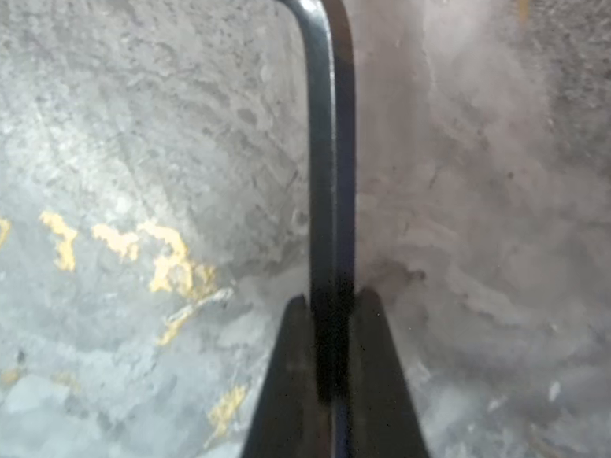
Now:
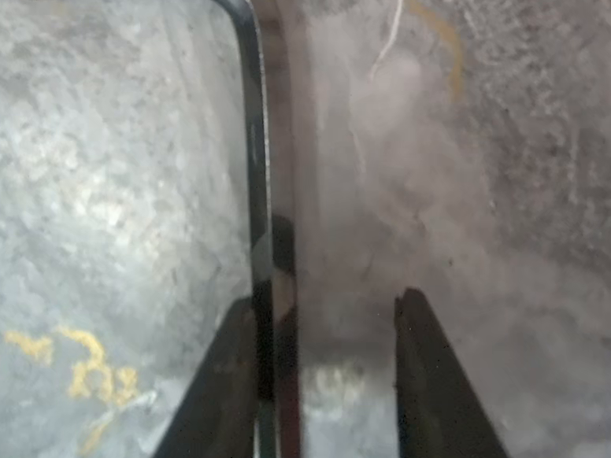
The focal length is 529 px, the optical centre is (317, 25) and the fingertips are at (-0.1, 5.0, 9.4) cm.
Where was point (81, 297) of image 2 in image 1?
[167, 196]
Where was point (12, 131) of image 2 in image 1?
[110, 40]
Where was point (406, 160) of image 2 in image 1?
[473, 78]
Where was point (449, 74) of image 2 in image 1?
[516, 0]
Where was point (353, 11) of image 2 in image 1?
out of view
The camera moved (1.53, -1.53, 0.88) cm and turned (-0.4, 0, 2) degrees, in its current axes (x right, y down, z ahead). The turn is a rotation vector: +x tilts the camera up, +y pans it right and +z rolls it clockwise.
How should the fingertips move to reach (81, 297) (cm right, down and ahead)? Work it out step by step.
Same point in image 1: (167, 196)
Lens distortion: small
Corrected for the turn = (167, 196) rotated by (0.4, 0, -2) degrees = (173, 197)
Disparity in y = 197 - 297 = -100 px
Pixels from centre = 197 - 25 = 172 px
Depth = (focal length * move down - pixels from centre * move ahead) / disparity = (529 * (-1.53) - 172 * 0.88) / (-100) = (-809.37 - 151.36) / (-100) = -960.73 / (-100) = 9.6 cm
Right of the camera ~ -4.3 cm
Down from the camera ~ 4.6 cm
Offset = (right, down, depth) - fingertips = (-4.3, 4.6, 9.6) - (-0.1, 5.0, 9.4) = (-4.2, -0.4, 0.2) cm
If I closed now, would that point be between the fingertips? maybe
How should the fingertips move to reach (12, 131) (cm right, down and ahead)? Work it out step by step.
Same point in image 1: (110, 40)
Lens distortion: small
Corrected for the turn = (110, 40) rotated by (0.4, 0, -2) degrees = (111, 44)
Disparity in x = 111 - 12 = 99 px
Pixels from centre = 111 - 317 = -206 px
Depth = (focal length * move right - pixels from centre * move ahead) / disparity = (529 * 1.53 - (-206) * 0.88) / 99 = (809.37 - (-181.28)) / 99 = 990.65 / 99 = 10.0 cm
Right of the camera = (x - centre x) * depth / focal length = (12 - 317) * 10.0 / 529 = -5.8 cm
Down from the camera = (y - centre y) * depth / focal length = (131 - 25) * 10.0 / 529 = 2.0 cm
Offset = (right, down, depth) - fingertips = (-5.8, 2.0, 10.0) - (-0.1, 5.0, 9.4) = (-5.7, -3.0, 0.6) cm
If I closed now, would that point be between the fingertips? no
